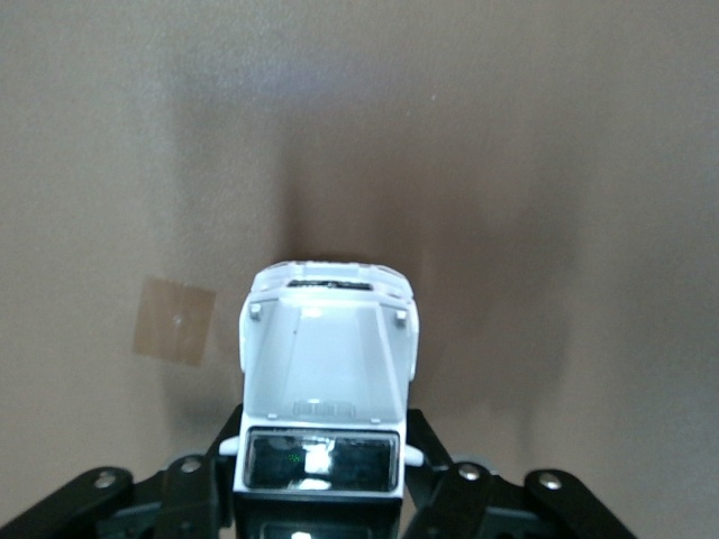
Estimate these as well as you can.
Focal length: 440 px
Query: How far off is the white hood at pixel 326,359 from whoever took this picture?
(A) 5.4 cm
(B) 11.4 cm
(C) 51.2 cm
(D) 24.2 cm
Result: B
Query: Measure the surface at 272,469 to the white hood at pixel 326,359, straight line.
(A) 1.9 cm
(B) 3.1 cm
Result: B
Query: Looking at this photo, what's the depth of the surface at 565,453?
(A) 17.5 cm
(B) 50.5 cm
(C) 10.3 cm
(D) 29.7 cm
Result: A
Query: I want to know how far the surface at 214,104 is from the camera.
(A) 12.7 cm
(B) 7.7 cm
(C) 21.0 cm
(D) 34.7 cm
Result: A
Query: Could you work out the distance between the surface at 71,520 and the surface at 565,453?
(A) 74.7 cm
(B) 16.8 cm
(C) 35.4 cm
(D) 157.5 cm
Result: B
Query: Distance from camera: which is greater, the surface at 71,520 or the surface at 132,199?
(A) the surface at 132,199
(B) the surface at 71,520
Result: A
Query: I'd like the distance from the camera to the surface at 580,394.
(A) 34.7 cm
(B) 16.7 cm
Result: B
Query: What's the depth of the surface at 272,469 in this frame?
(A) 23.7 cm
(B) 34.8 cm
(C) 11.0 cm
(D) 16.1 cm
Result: C
